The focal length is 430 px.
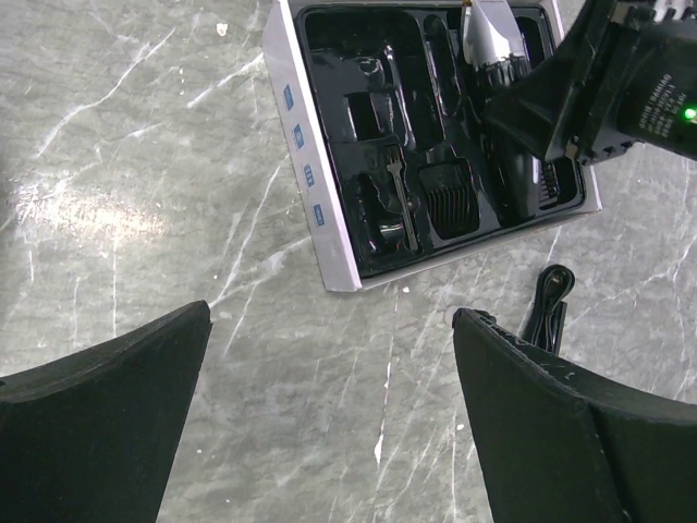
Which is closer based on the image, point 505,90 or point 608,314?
point 505,90

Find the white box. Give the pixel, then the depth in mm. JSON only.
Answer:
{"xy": [310, 174], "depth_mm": 308}

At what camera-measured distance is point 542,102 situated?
28.7cm

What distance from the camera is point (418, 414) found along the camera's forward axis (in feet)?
1.253

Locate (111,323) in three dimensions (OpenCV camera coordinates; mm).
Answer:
(-159, 40, 286)

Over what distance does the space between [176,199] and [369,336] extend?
7.39 inches

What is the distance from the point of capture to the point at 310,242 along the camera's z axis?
0.348m

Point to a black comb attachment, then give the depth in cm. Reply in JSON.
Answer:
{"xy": [449, 199], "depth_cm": 34.4}

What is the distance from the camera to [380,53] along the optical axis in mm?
359

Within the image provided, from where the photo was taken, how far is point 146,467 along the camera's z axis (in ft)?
0.345

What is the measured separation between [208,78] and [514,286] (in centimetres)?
34.0

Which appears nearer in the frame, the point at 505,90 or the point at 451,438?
the point at 505,90

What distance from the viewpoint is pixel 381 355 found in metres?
0.369

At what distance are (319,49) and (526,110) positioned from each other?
16.7cm

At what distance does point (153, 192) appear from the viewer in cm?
29.9

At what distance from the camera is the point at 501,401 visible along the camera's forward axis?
4.06 inches

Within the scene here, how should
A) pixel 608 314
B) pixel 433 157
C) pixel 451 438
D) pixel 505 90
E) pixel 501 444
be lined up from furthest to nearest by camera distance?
pixel 608 314
pixel 451 438
pixel 433 157
pixel 505 90
pixel 501 444

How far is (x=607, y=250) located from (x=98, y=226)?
1.704 feet

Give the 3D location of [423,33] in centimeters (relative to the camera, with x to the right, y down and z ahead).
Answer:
(6.1, -18.5, 33.9)
